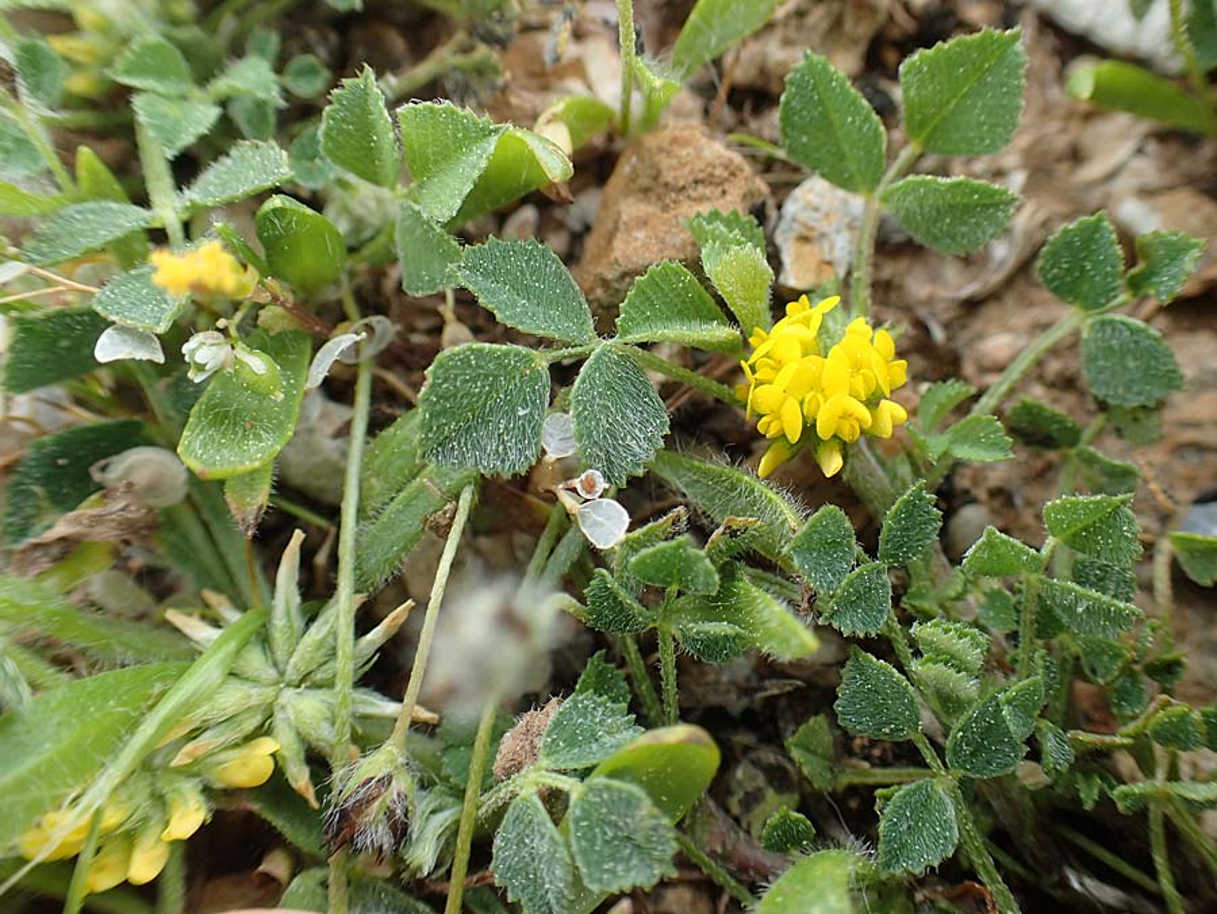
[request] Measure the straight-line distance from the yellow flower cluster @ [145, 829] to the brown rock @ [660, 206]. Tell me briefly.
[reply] Around 4.2 centimetres, point to point.
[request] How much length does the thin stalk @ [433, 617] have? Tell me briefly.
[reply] Estimated 1.3 centimetres.
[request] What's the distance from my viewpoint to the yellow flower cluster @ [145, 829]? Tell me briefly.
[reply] I'd say 6.5 centimetres.
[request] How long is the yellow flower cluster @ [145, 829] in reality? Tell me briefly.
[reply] Looks like 1.2 centimetres.
